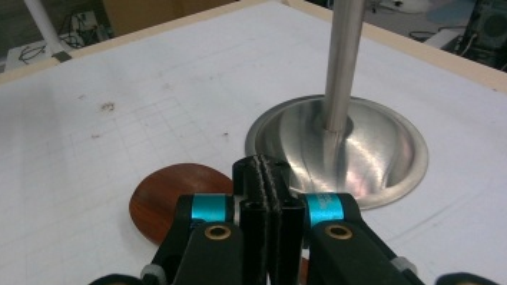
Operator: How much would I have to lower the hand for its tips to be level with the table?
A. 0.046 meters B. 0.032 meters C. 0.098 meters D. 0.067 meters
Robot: C. 0.098 meters
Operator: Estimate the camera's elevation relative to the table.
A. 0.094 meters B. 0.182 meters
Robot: B. 0.182 meters
